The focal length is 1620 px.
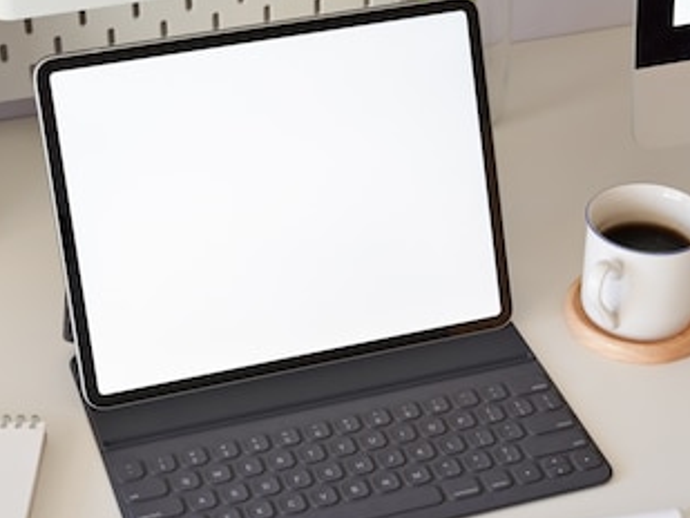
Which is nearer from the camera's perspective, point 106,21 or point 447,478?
point 447,478

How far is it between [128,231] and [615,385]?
31 cm

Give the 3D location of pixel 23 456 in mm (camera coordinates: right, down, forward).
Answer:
(-180, 111, 911)

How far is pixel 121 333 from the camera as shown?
37.1 inches

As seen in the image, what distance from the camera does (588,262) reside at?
3.30ft

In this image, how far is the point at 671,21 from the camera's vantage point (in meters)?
1.00

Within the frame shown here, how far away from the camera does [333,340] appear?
3.21 feet

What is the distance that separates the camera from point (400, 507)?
2.92 ft

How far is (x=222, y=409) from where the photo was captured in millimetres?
951

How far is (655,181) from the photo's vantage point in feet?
3.84

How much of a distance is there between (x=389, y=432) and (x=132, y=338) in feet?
0.52

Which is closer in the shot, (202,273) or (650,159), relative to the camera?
(202,273)

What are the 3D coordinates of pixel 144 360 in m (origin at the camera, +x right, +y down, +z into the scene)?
(-0.12, 0.06, 0.95)

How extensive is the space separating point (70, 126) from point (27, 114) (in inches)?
12.5

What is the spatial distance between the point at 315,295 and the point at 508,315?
127 mm

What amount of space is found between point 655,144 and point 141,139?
33cm

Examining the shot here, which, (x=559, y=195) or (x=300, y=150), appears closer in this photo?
(x=300, y=150)

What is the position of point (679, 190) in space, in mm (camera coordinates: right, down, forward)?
(227, -46, 1093)

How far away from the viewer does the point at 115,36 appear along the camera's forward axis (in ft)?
3.95

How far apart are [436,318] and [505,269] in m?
0.05

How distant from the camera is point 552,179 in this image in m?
1.17
